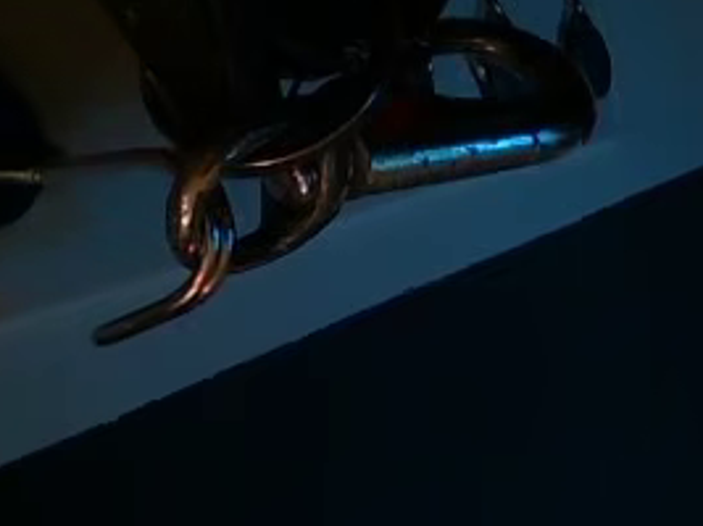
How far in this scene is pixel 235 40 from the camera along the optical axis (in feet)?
0.283

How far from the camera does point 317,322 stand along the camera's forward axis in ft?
0.524

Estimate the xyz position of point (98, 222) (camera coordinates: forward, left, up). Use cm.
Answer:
(12.4, 3.0, 0.5)

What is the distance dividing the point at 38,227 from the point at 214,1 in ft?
0.155

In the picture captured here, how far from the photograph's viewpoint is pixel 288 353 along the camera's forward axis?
15.5 cm

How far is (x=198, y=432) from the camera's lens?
0.140m

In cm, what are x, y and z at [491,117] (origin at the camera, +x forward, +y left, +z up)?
(11.0, -1.5, 1.5)

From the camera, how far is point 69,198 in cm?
12.1

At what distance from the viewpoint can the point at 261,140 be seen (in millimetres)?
98

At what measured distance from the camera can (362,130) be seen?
106mm

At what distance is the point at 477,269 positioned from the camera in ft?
0.656

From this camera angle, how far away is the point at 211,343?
0.461ft

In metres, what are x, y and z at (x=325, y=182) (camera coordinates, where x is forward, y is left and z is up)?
(0.106, 0.003, 0.008)
